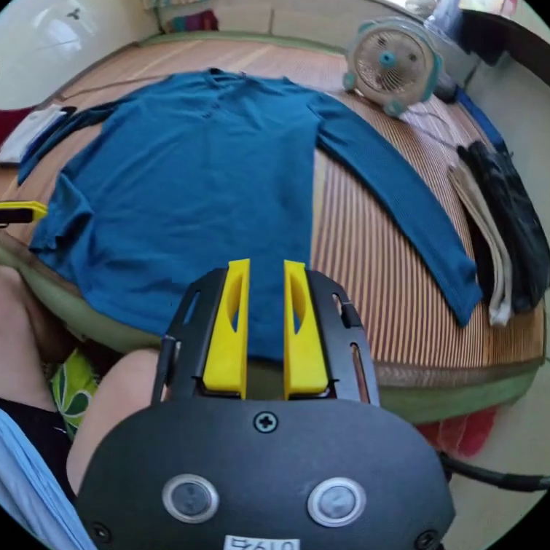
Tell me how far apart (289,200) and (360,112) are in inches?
17.02

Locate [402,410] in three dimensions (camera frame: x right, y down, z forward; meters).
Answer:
(0.199, 0.212, 0.241)

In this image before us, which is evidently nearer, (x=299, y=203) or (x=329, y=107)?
(x=299, y=203)

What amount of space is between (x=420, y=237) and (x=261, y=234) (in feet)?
0.891

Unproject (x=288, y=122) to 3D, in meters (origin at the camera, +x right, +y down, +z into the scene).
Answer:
(0.030, -0.320, 0.356)

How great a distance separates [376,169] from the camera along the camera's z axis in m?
0.336

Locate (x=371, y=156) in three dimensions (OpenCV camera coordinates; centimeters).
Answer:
(19.8, -23.8, 34.7)

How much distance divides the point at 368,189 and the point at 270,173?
0.176 metres

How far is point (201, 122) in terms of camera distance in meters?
0.340

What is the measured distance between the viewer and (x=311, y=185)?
30.4cm

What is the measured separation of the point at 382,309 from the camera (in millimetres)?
259

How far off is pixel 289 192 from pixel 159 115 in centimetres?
37.8

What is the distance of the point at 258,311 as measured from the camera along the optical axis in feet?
0.816

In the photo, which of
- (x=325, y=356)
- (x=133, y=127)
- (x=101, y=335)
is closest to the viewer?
(x=325, y=356)

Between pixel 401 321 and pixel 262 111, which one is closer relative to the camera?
pixel 401 321

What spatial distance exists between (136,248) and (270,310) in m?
0.215

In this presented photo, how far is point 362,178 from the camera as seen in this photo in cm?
32.2

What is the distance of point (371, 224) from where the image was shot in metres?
0.302

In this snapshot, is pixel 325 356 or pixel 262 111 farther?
pixel 262 111

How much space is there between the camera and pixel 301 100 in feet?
1.315

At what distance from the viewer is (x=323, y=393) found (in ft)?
0.202

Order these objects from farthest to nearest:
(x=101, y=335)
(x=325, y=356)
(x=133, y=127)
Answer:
(x=133, y=127) > (x=101, y=335) > (x=325, y=356)

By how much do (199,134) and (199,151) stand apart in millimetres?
53
